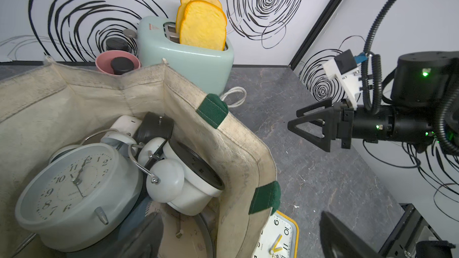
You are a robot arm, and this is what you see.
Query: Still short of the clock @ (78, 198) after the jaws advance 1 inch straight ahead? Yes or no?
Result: Yes.
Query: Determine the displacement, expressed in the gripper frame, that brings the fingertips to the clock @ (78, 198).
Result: 7.5 inches to the left / 3.0 inches down / 3.0 inches forward.
